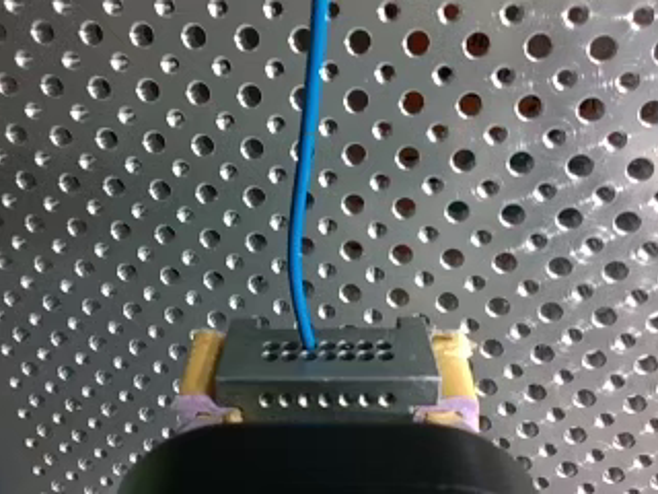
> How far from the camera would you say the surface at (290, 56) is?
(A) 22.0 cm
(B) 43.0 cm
A
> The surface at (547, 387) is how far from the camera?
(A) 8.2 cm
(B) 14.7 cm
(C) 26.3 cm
C
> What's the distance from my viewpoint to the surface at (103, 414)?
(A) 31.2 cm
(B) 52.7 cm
A
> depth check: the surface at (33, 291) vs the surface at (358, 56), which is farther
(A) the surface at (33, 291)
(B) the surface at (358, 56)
A
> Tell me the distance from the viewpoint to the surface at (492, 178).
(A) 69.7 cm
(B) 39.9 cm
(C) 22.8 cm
C
